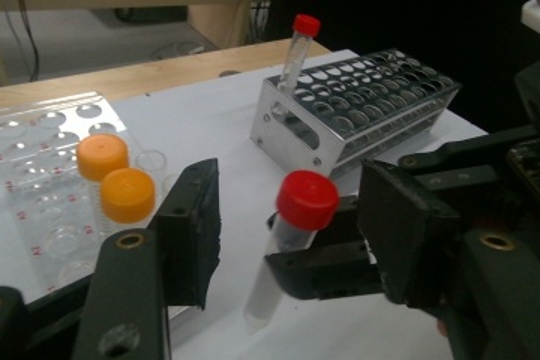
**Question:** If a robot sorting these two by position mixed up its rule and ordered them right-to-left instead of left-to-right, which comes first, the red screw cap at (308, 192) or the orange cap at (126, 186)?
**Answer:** the red screw cap

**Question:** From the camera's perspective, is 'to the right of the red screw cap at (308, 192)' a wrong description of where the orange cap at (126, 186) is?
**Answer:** yes

